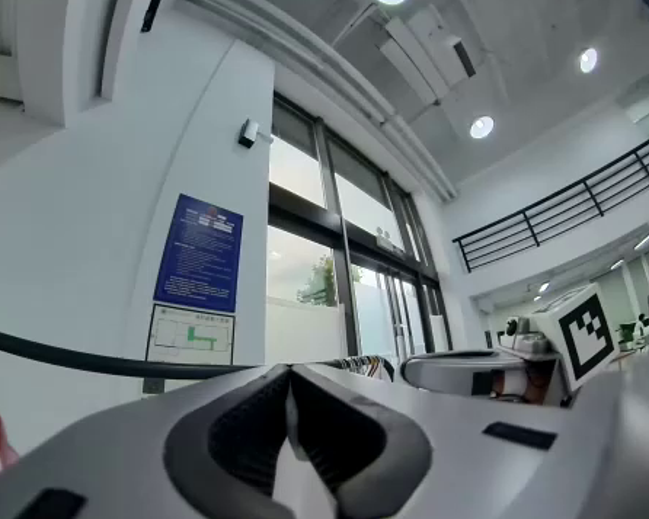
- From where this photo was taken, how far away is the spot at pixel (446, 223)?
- 517 cm
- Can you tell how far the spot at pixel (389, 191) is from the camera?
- 392 cm
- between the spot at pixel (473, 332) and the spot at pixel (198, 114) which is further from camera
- the spot at pixel (473, 332)
